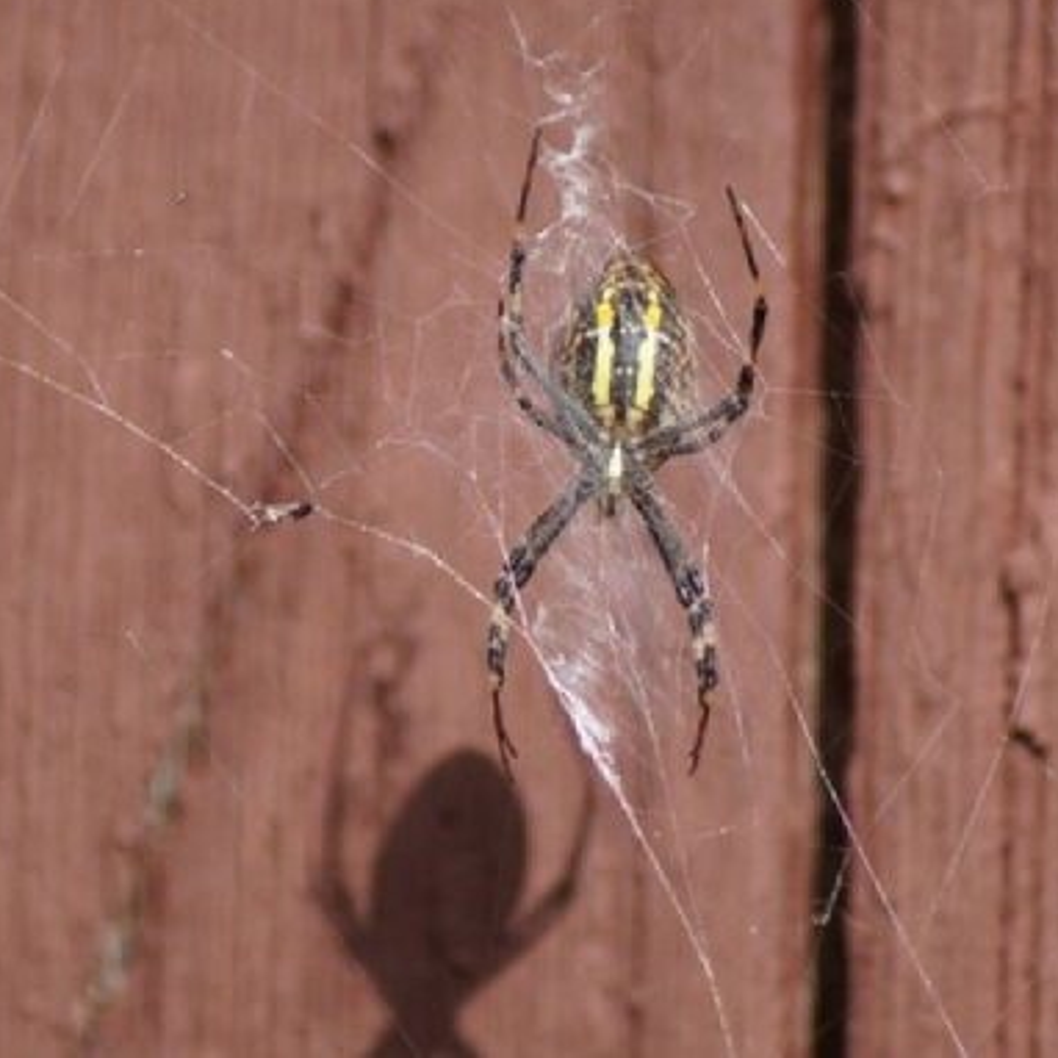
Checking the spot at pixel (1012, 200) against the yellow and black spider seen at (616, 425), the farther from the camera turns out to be the yellow and black spider seen at (616, 425).
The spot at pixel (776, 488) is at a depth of 19.2 centimeters.
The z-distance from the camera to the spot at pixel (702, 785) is 19.3 centimeters.
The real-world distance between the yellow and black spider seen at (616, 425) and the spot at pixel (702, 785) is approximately 5.1 centimeters.
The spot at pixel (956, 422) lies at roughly 19.2 centimeters from the camera.
